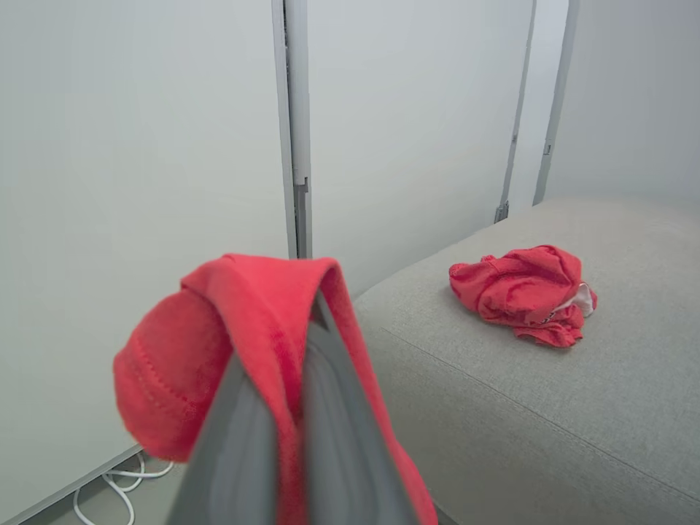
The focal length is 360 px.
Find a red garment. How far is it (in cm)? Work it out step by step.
Location: (520, 292)
Edges: (475, 262), (587, 315)
Span in pixels = √((587 - 475)² + (315 - 262)²) = 124 px
Actual span ≈ 15.8 cm
Depth = focal length × actual span / span in pixels = 360 × 15.8 / 124 = 45.9 cm
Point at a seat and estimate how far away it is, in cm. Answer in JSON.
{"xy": [596, 394], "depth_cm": 37.7}
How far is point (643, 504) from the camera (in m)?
0.307
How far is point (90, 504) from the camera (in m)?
0.654
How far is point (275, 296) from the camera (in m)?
0.083
